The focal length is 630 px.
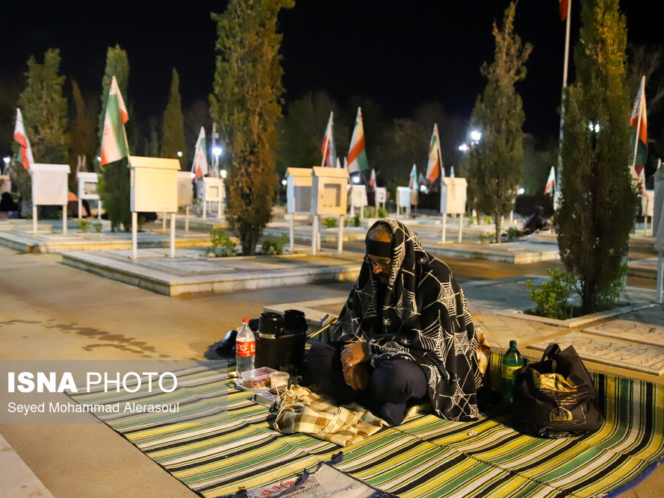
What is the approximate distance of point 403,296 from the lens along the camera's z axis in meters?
4.30

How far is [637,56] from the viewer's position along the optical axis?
113ft

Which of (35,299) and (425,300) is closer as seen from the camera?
(425,300)

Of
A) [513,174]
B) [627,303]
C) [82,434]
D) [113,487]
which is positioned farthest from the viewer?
[513,174]

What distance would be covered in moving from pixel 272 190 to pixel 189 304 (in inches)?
225

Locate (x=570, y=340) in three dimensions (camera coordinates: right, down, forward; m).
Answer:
(2.20, 0.85, 5.82)

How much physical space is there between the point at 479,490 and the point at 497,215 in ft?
49.2

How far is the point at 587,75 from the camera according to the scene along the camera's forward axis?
23.7 ft

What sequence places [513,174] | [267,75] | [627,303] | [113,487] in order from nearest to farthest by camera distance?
[113,487], [627,303], [267,75], [513,174]

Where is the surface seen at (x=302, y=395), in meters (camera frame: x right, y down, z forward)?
(-0.21, 1.03, 4.46)

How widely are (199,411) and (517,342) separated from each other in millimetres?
2932

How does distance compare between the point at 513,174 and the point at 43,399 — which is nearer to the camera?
the point at 43,399

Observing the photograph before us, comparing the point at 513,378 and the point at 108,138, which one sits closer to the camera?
the point at 513,378

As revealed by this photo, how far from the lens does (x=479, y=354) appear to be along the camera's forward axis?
4517mm

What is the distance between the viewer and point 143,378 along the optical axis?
16.8 ft

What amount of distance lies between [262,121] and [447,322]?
1015 centimetres

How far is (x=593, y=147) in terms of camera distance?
7237 mm

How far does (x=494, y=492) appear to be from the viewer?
3.28 meters

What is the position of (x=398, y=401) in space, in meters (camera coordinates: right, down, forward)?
(0.43, 0.99, 4.12)

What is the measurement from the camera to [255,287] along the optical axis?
397 inches

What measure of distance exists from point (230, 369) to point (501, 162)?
13549mm

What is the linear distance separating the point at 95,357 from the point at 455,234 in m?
16.6

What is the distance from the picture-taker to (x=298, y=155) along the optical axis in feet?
178
